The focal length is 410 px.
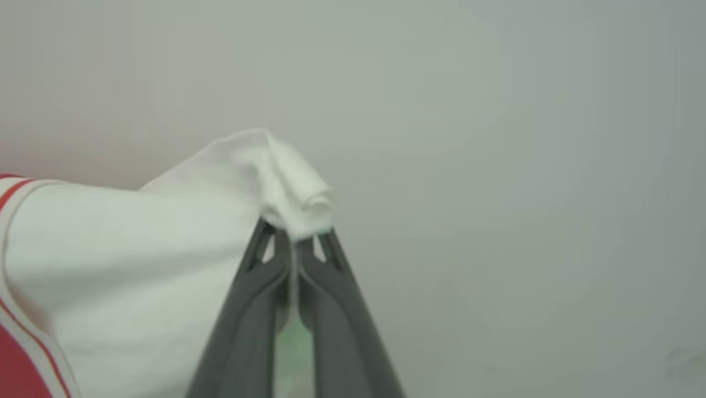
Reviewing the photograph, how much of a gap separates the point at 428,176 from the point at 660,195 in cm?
15.3

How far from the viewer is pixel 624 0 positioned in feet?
0.809

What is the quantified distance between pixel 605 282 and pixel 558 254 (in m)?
0.041

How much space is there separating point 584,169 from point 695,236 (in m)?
0.094

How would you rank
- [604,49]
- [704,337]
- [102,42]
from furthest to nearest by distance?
1. [704,337]
2. [604,49]
3. [102,42]

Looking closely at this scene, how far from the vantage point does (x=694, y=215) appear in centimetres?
30.3

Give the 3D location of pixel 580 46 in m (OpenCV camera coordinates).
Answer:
(0.137, -0.093, 0.262)

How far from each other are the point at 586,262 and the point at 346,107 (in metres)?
0.201

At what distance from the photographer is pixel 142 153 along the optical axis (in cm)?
26.1

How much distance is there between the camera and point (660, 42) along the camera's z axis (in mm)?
258

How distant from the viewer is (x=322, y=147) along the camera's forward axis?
27.6cm

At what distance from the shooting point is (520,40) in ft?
0.851

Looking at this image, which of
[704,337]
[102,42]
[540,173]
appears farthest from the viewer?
[704,337]

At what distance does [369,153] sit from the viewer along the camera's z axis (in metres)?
0.283

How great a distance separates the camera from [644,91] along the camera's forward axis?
273 mm

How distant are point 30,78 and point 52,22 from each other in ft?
0.133

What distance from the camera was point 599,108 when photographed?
27.9 cm

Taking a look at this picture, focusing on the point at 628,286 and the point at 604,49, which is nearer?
the point at 604,49

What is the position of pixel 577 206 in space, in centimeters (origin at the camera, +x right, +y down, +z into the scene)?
(15.0, 0.5, 29.8)

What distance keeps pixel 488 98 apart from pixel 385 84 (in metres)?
0.067

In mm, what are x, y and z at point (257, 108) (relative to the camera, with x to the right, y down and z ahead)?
(-63, -60, 258)

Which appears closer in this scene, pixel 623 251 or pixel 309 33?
pixel 309 33
